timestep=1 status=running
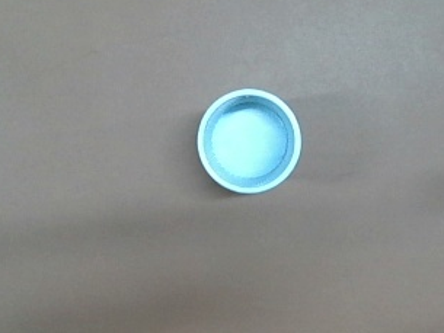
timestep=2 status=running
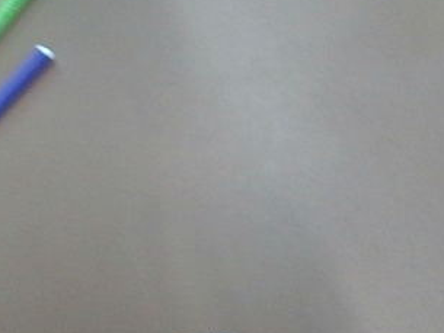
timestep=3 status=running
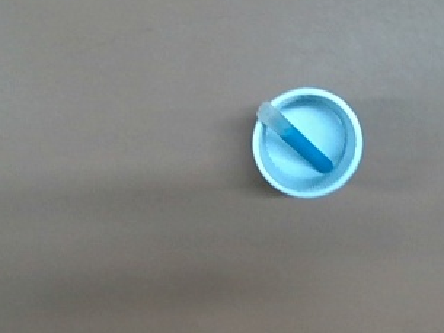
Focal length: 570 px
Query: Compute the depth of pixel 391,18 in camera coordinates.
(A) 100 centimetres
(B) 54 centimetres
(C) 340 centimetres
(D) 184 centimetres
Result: B
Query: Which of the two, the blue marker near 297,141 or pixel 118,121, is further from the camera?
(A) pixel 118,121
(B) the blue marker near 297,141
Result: A
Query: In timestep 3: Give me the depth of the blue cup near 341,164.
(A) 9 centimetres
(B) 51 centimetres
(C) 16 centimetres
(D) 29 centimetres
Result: B
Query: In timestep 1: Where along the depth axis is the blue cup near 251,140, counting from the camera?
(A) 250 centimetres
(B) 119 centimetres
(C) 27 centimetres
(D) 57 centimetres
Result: D
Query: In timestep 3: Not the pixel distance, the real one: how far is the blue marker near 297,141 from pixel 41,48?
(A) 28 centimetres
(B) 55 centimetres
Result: A
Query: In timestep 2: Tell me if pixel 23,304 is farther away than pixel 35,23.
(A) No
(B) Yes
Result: A
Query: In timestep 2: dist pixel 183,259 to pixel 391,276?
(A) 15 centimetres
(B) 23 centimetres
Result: A
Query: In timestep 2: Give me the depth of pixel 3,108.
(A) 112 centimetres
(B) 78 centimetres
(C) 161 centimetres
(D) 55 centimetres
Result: D
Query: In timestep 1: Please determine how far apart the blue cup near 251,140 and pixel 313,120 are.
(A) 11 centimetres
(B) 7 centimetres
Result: B
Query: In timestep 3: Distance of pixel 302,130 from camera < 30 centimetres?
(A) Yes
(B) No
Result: B
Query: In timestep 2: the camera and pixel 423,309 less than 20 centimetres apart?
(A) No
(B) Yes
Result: A
